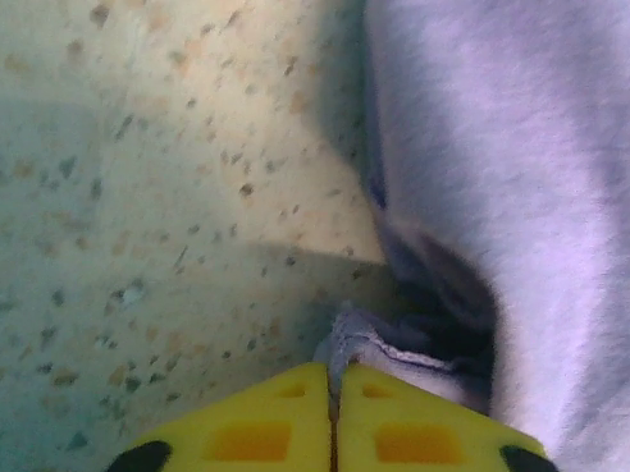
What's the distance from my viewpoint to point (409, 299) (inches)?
4.6 in or so.
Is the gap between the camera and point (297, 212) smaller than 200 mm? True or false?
true
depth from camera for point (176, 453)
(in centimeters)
Roughly 6.4 cm.
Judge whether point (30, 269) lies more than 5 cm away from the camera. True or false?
true
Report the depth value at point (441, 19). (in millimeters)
84 mm from the camera.
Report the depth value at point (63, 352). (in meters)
Depth: 0.082 m.
